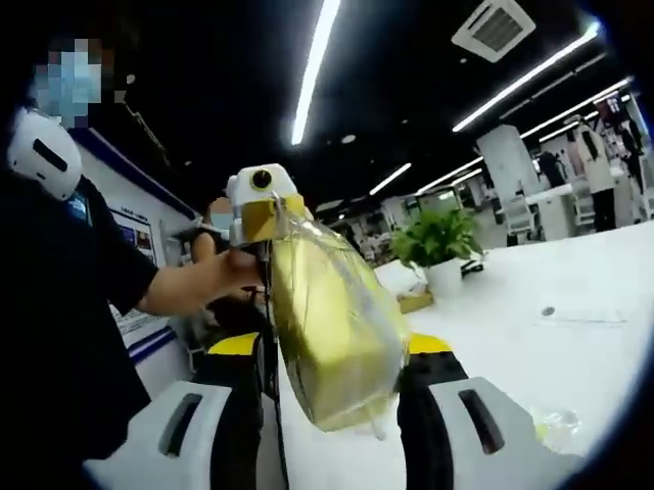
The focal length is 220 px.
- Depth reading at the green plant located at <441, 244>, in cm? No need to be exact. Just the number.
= 66
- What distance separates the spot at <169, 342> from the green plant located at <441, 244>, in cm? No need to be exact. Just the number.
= 227
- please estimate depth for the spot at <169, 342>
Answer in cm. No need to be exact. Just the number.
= 147
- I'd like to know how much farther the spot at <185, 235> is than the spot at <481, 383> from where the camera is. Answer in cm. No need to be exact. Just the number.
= 229
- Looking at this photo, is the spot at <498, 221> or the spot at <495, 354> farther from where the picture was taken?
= spot at <498, 221>
